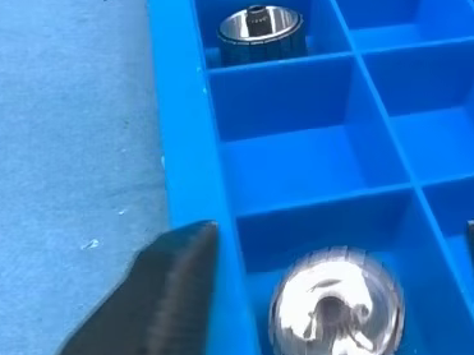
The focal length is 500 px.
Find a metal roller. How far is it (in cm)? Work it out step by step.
Location: (259, 33)
Edge pixels: (218, 38), (304, 27)
Size in pixels = sqrt((304 - 218)**2 + (38 - 27)**2) = 87 px
True size ~ 3.4 cm
Depth = focal length * true size / size in pixels = 500 * 3.4 / 87 = 19.5 cm
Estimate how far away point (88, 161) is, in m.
0.20
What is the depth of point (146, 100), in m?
0.21
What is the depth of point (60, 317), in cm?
15.9
